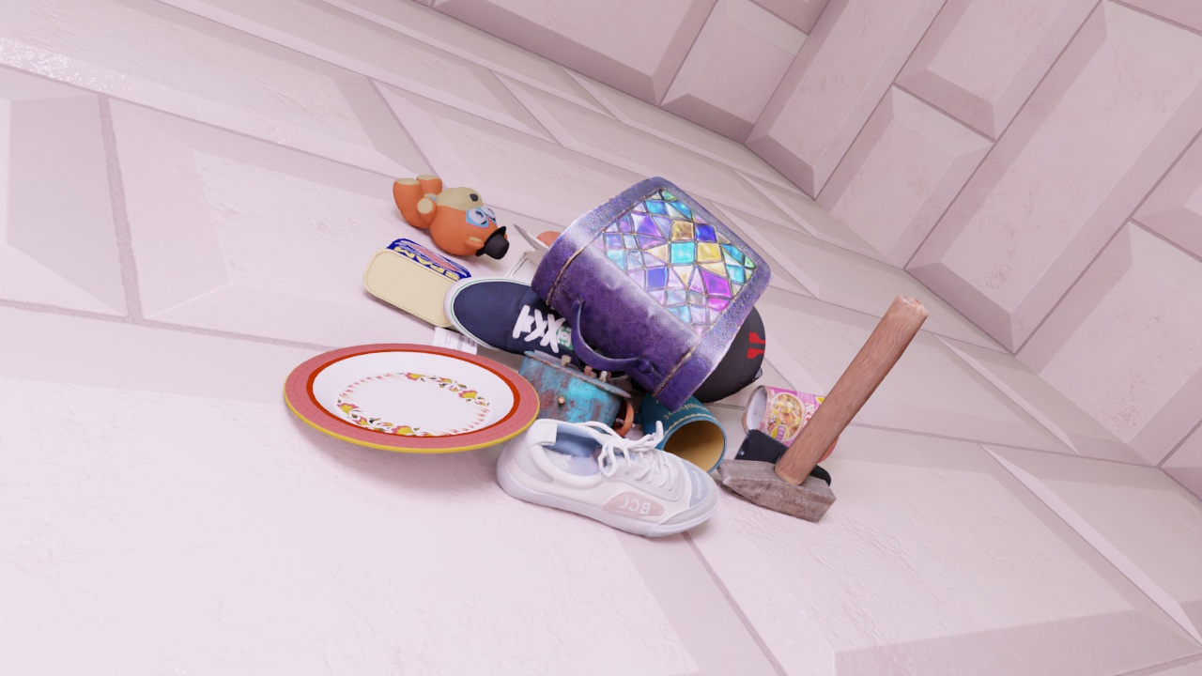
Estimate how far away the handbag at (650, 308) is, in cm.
92.2
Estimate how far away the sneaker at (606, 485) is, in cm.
83.0
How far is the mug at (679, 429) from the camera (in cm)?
99.9
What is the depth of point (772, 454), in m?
1.084
